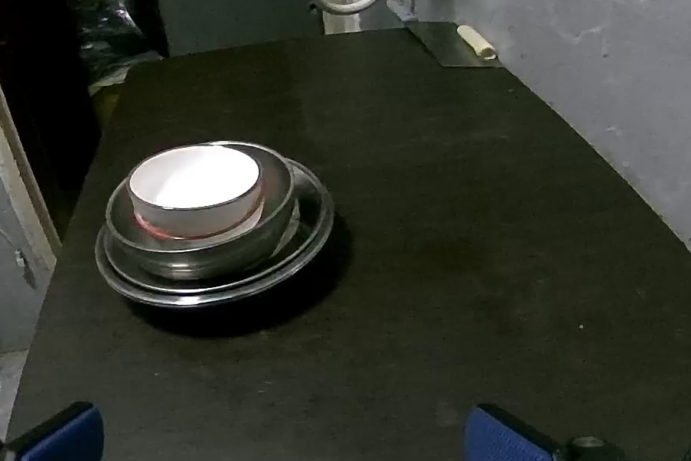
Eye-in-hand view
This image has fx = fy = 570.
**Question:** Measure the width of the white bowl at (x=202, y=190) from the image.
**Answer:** 7.7 centimetres

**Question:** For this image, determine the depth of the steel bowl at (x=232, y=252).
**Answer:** 32.1 centimetres

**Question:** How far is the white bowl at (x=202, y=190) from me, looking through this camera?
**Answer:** 33.2 centimetres

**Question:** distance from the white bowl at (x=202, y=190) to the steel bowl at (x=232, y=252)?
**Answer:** 4.3 centimetres

